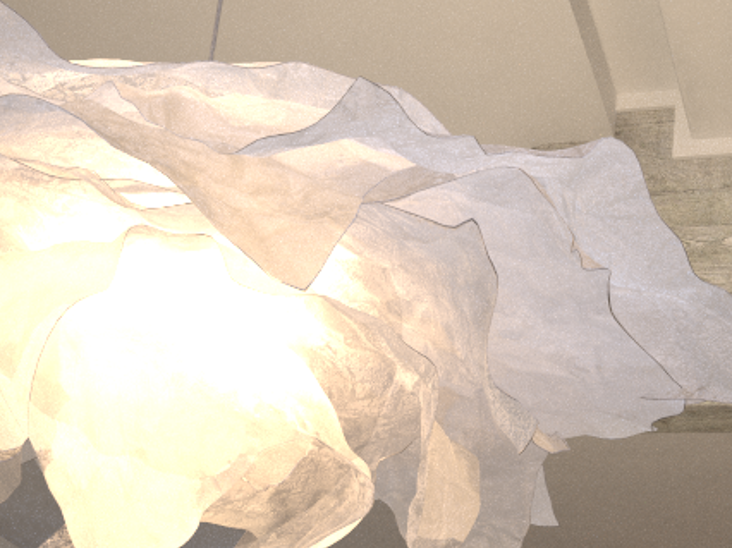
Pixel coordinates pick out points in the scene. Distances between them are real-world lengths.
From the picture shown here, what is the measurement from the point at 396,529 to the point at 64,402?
3795 mm

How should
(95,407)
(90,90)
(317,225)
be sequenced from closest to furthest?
(317,225)
(95,407)
(90,90)

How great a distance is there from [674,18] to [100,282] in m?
2.70

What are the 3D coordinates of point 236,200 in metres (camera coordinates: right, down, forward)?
(-0.10, -0.06, 1.25)

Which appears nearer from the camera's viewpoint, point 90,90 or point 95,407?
point 95,407

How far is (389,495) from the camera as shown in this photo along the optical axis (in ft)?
6.22

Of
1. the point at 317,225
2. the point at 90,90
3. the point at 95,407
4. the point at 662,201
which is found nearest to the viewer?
the point at 317,225

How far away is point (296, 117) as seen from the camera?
139cm

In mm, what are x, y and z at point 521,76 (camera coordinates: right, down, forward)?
(417, -520, 4162)

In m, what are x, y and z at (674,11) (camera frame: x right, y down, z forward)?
(0.75, -0.63, 3.79)

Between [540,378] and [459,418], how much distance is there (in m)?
0.12

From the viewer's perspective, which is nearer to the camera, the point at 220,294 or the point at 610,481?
the point at 220,294

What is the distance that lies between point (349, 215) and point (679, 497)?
3427 millimetres

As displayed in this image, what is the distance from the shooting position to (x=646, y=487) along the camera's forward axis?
443cm

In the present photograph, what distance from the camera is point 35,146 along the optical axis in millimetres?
1495

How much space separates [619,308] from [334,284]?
0.30 metres

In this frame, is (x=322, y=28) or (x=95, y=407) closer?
(x=95, y=407)

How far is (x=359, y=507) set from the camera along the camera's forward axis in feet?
5.19

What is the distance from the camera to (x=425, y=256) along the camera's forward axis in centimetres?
144

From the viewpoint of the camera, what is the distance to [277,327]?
164 cm

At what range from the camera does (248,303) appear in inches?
60.8

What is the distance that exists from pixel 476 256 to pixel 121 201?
315mm

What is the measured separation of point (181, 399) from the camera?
140 centimetres
